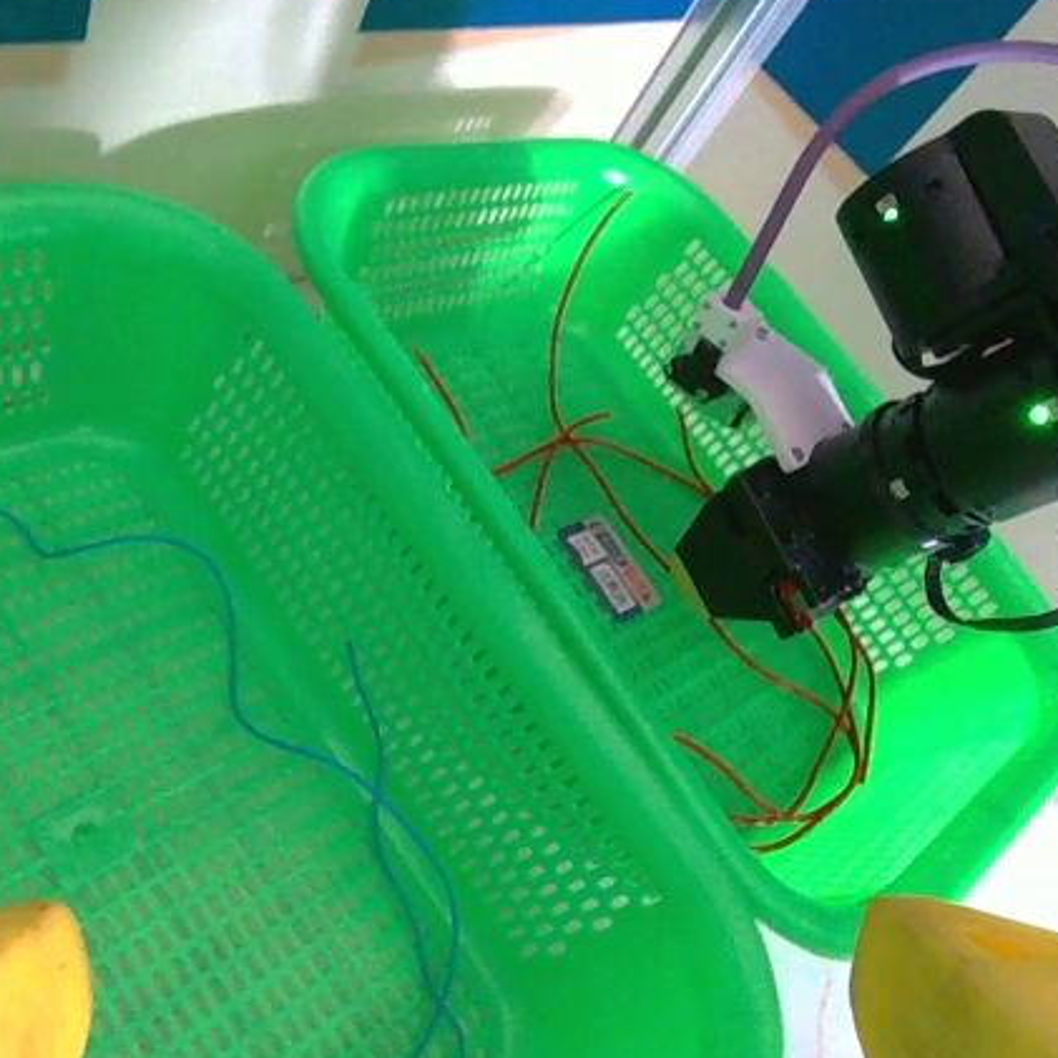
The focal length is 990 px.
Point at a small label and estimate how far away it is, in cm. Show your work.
Pixel: (629, 591)
Endpoints: (578, 522), (643, 612)
Size in pixels = sqrt((643 - 578)^2 + (612 - 522)^2) = 111 px
Real size ≈ 5.4 cm
Depth = focal length * real size / size in pixels = 990 * 5.4 / 111 = 48.2 cm
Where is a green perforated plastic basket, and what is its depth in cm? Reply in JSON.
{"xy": [438, 247], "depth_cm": 49.2}
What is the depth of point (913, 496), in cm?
35.8
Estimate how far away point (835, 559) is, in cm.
39.2
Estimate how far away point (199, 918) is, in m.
0.32
